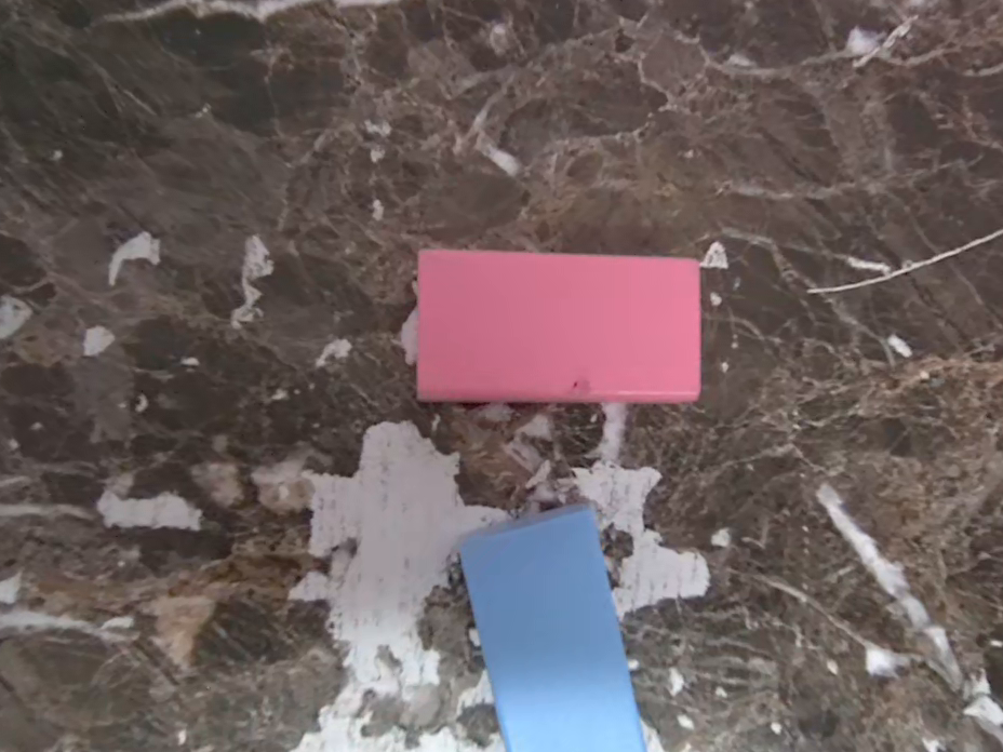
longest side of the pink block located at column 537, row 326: 5.9 cm
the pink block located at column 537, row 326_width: 2.9 cm
